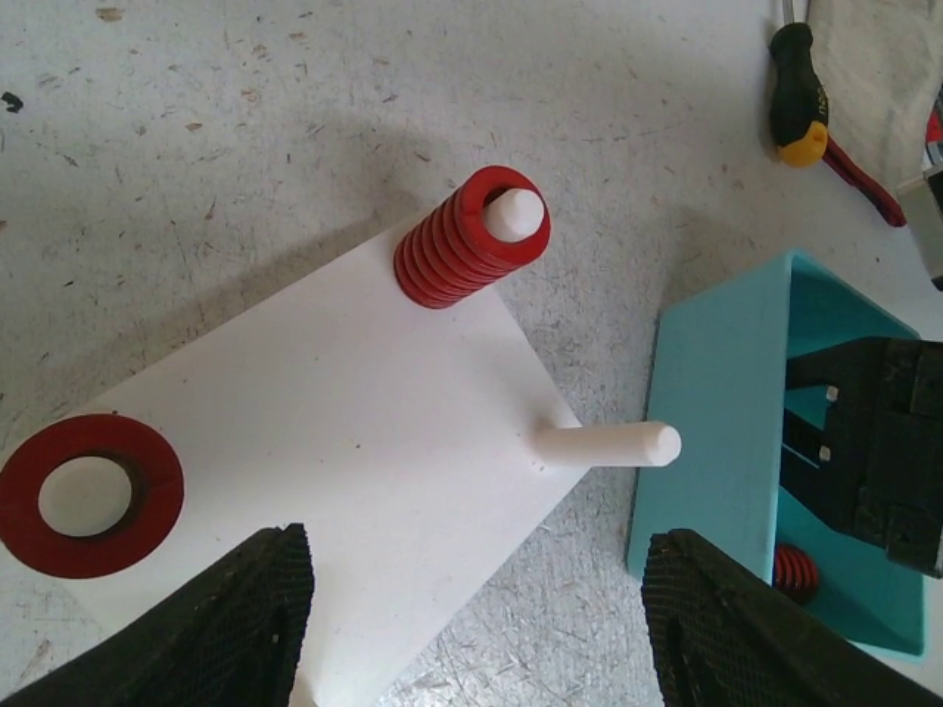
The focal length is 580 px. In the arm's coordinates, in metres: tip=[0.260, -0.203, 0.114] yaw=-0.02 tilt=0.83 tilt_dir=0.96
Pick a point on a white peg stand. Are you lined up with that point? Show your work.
White peg stand: pixel (372, 419)
Where the gripper would land if lowered vertically: (322, 528)
Error right in the picture: about 0.014 m
Error up in the picture: about 0.035 m
Picture right, in the arm's axes = (cos(yaw), sin(yaw)) = (cos(-0.02), sin(-0.02)) = (1.000, -0.020)
Picture up, in the arm's axes = (-sin(yaw), cos(yaw)) = (0.020, 1.000)
Move = error right * picture right + error up * picture up = 0.014 * (1.000, -0.020) + 0.035 * (0.020, 1.000) = (0.015, 0.035) m
New position = tip + move = (0.260, -0.203) + (0.015, 0.035) = (0.275, -0.168) m
Length of the move = sqrt(0.015^2 + 0.035^2) = 0.038 m
Lined up (within 0.02 m)? 0.038 >= 0.02, so no
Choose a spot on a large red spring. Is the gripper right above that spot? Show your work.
Large red spring: pixel (450, 257)
Where the gripper would land if lowered vertically: (322, 528)
Error right in the picture: about 0.021 m
Error up in the picture: about 0.079 m
Picture right, in the arm's axes = (cos(yaw), sin(yaw)) = (cos(-0.02), sin(-0.02)) = (1.000, -0.020)
Picture up, in the arm's axes = (-sin(yaw), cos(yaw)) = (0.020, 1.000)
Move = error right * picture right + error up * picture up = 0.021 * (1.000, -0.020) + 0.079 * (0.020, 1.000) = (0.023, 0.079) m
New position = tip + move = (0.260, -0.203) + (0.023, 0.079) = (0.283, -0.124) m
Length of the move = sqrt(0.023^2 + 0.079^2) = 0.082 m
Lined up (within 0.02 m)? 0.082 >= 0.02, so no
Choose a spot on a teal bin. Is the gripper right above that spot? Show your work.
Teal bin: pixel (728, 339)
Where the gripper would land if lowered vertically: (322, 528)
Error right in the picture: about 0.154 m
Error up in the picture: about 0.072 m
Picture right, in the arm's axes = (cos(yaw), sin(yaw)) = (cos(-0.02), sin(-0.02)) = (1.000, -0.020)
Picture up, in the arm's axes = (-sin(yaw), cos(yaw)) = (0.020, 1.000)
Move = error right * picture right + error up * picture up = 0.154 * (1.000, -0.020) + 0.072 * (0.020, 1.000) = (0.155, 0.069) m
New position = tip + move = (0.260, -0.203) + (0.155, 0.069) = (0.415, -0.134) m
Length of the move = sqrt(0.155^2 + 0.069^2) = 0.170 m
Lined up (within 0.02 m)? 0.170 >= 0.02, so no
